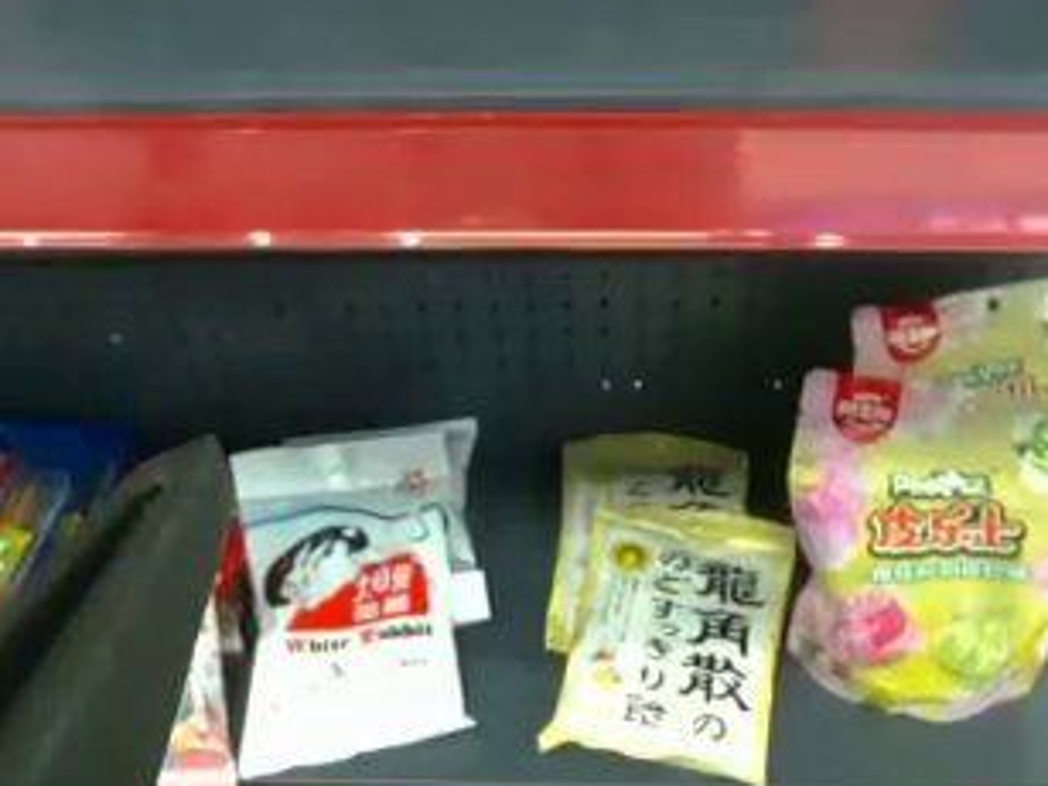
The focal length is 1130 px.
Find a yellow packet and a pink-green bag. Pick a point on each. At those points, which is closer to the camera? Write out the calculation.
Yellow packet: at (667, 633), depth ~ 69.3 cm
Pink-green bag: at (954, 517), depth ~ 60.6 cm
Comparison: 60.6 < 69.3
Answer: pink-green bag
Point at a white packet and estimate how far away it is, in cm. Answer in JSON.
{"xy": [349, 603], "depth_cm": 69.8}
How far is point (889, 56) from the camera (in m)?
0.361
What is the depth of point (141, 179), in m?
0.351
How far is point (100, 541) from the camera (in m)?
0.105
